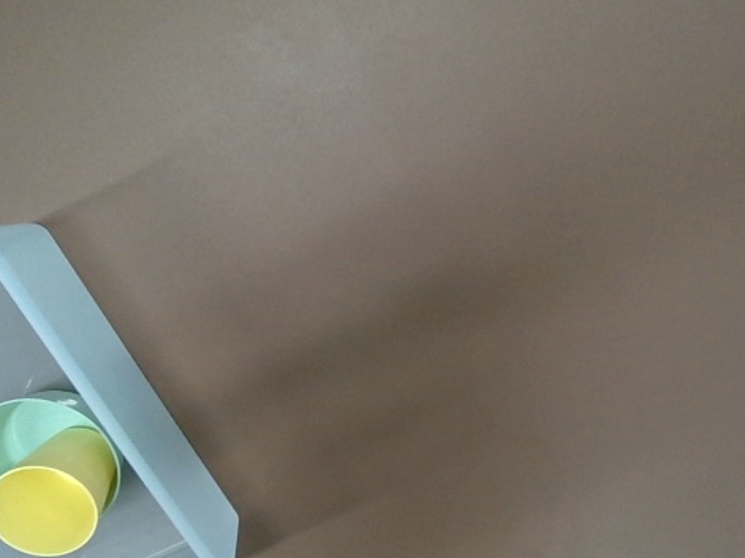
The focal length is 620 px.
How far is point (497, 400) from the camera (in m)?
0.53
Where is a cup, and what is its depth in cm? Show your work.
Location: (46, 506)
Edges: (27, 455), (88, 538)
Apparent size = sqrt((88 - 27)**2 + (538 - 455)**2) = 103 px
True size ~ 7.4 cm
Distance from the camera = focal length * true size / apparent size = 620 * 7.4 / 103 = 44.5 cm
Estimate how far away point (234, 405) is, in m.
0.52
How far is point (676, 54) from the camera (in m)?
0.45
